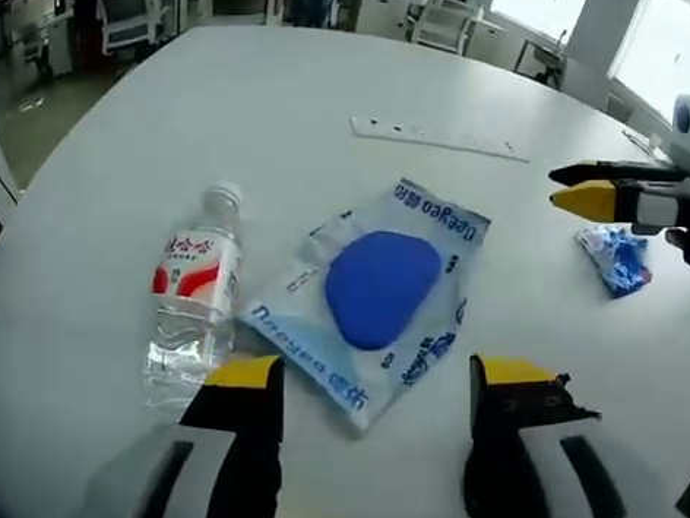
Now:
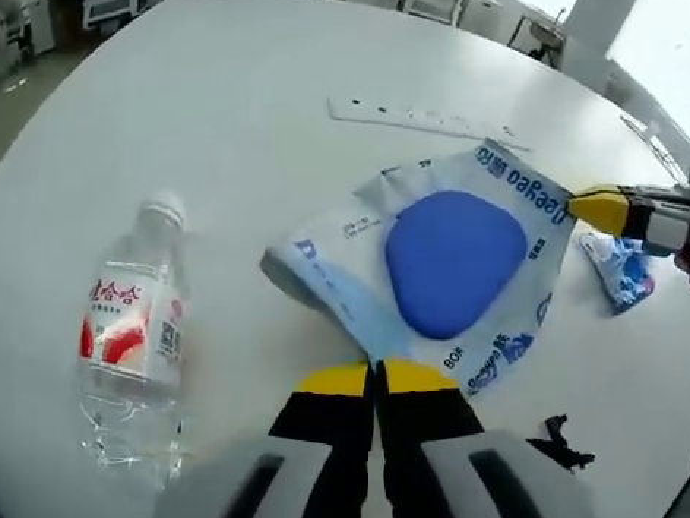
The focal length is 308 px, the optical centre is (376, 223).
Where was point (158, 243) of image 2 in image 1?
[220, 219]
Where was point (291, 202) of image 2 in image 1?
[326, 198]
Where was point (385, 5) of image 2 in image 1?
[393, 35]
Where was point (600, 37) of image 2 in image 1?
[600, 57]
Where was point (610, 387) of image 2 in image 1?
[611, 358]
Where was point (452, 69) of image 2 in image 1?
[457, 93]
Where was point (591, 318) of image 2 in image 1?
[586, 303]
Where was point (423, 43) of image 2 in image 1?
[430, 71]
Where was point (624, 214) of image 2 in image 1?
moved
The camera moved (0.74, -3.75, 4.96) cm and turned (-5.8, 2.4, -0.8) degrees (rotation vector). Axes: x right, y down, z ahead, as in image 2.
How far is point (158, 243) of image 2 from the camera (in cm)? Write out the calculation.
Same point in image 1: (220, 219)
Lens distortion: too large to triangulate
Depth by eye: about 14.3 cm
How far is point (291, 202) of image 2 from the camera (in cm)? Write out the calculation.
Same point in image 1: (326, 198)
Lens distortion: small
With the camera's turn undone = (326, 198) rotated by (5.8, -2.4, 0.8) degrees = (312, 165)
Parallax in y = 165 - 202 = -37 px
Pixels from centre = 165 - 223 = -58 px
Depth = (focal length * move down - pixels from centre * move ahead) / parallax = (308 * (-3.75) - (-58) * 4.96) / (-37) = (-1155 - (-287.68)) / (-37) = -867.32 / (-37) = 23.4 cm
